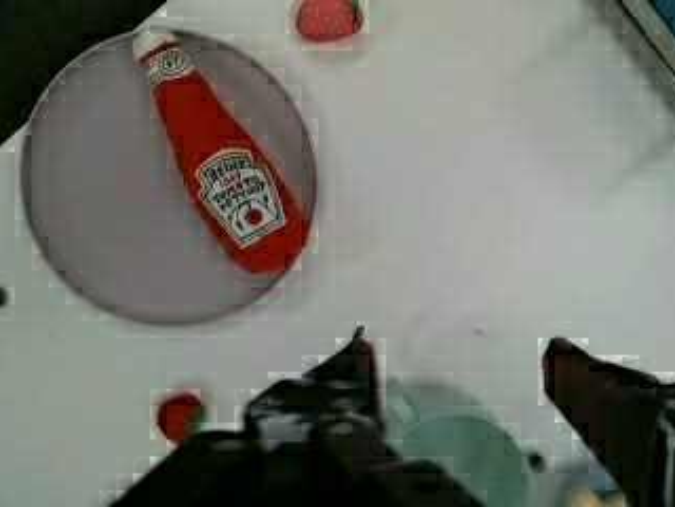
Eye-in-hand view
The z-distance from the camera to point x=104, y=288 is 22.5 inches.
The actual distance between point x=393, y=113 and point x=285, y=250 is close to 6.2 inches.
Point x=190, y=119 appears at a camera distance of 21.4 inches.
Along the camera's viewing axis, point x=393, y=113 is 23.3 inches out.
A string stretched from point x=228, y=197 to point x=553, y=180 would measure 11.4 inches.
The image puts point x=228, y=197 at a depth of 21.4 inches.
